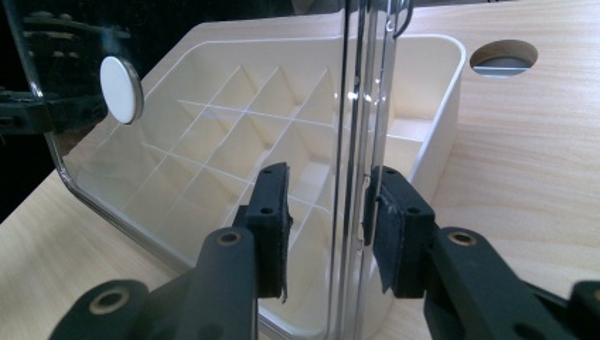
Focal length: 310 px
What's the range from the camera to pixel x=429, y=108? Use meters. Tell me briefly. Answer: Pixel x=429, y=108 has a depth from the camera of 0.245 meters.
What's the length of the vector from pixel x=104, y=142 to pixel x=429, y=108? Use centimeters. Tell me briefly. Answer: The real-world distance between pixel x=104, y=142 and pixel x=429, y=108 is approximately 29.2 centimeters.
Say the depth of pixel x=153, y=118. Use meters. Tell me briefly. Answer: Seen from the camera, pixel x=153, y=118 lies at a depth of 0.324 meters.
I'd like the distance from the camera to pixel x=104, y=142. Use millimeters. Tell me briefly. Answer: Pixel x=104, y=142 appears at a camera distance of 288 millimeters.
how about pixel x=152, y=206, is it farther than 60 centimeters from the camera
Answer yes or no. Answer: No
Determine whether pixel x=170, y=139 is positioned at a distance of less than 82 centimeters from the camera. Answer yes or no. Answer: Yes
